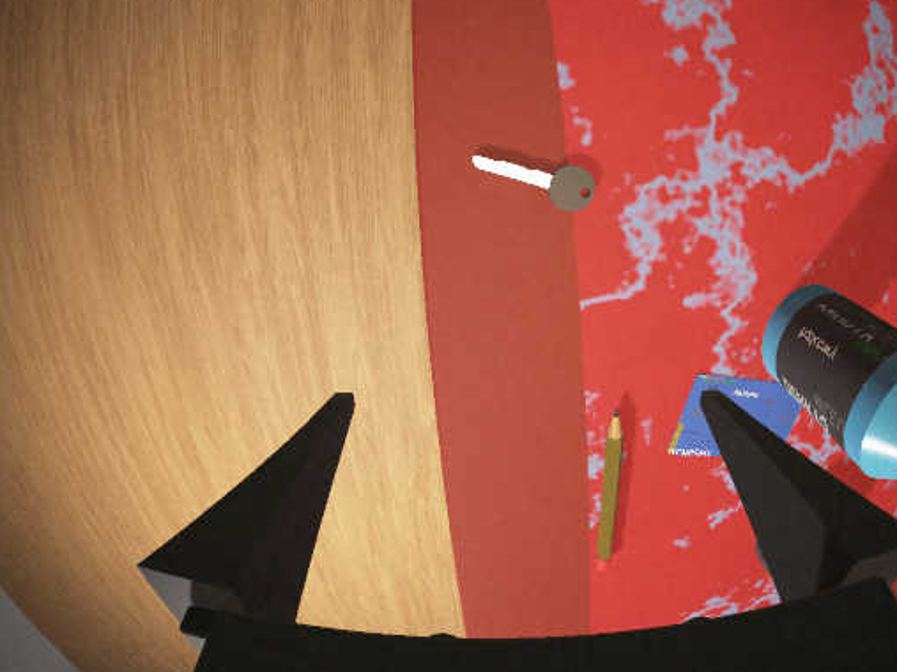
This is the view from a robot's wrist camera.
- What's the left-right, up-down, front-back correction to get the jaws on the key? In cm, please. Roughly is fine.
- 2 cm to the right, 5 cm up, 9 cm forward
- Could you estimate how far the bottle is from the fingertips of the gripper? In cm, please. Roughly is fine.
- 14 cm
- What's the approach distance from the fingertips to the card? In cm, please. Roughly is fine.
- 9 cm
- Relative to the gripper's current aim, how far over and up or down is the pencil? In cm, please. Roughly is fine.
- 5 cm to the right, 12 cm down
